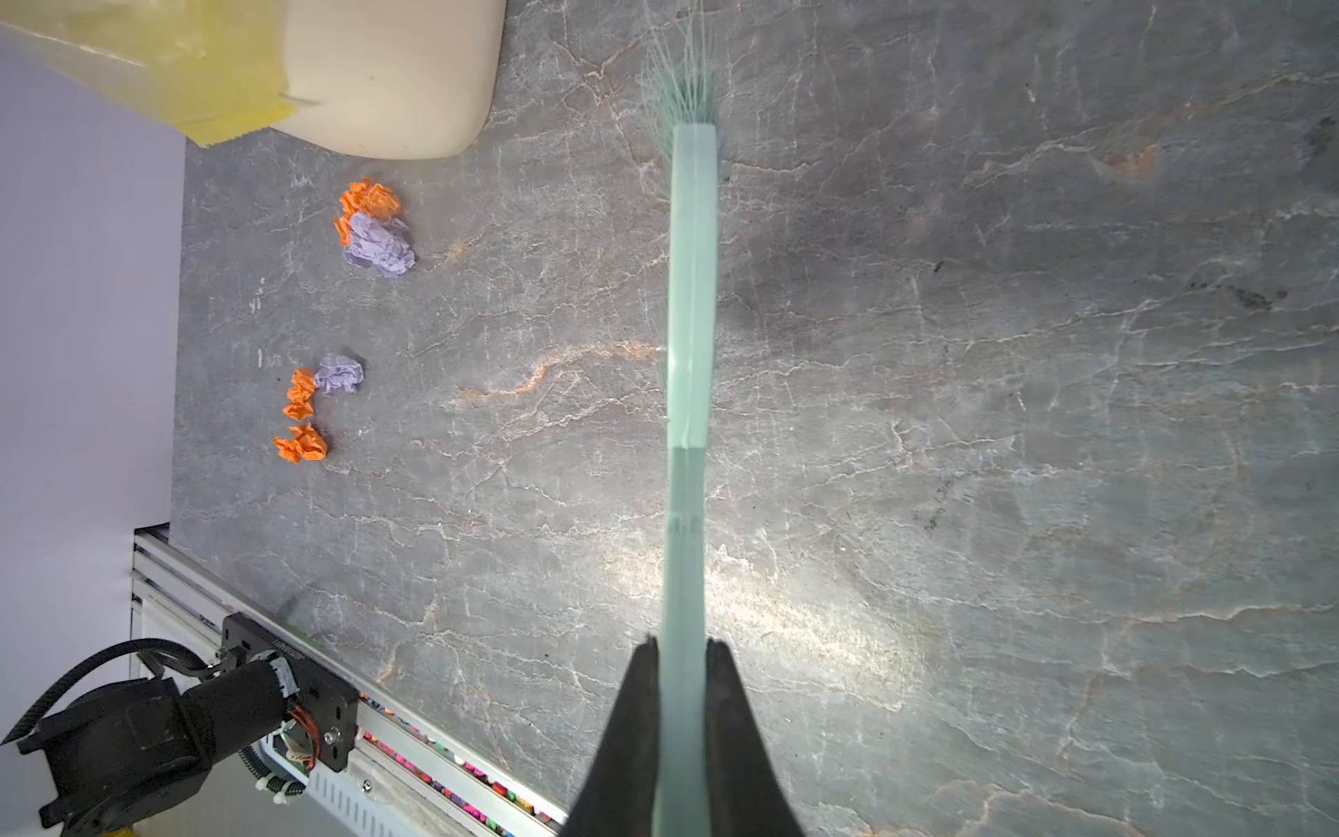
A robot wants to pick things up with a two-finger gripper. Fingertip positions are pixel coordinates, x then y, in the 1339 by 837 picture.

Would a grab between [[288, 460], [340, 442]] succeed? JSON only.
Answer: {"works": true}

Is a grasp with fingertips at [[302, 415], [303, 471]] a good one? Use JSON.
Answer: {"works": false, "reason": "blocked"}

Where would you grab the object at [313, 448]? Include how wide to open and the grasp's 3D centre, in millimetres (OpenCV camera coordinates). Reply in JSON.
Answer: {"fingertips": [[289, 469], [334, 422]], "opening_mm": 80, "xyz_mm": [-325, 36, 415]}

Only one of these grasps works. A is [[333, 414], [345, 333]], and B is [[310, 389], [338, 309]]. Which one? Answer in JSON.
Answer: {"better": "A", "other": "misses"}

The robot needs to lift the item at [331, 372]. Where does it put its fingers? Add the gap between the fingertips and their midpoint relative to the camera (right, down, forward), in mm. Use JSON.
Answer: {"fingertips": [[342, 347], [345, 401]], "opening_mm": 42, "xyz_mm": [-282, -23, 396]}

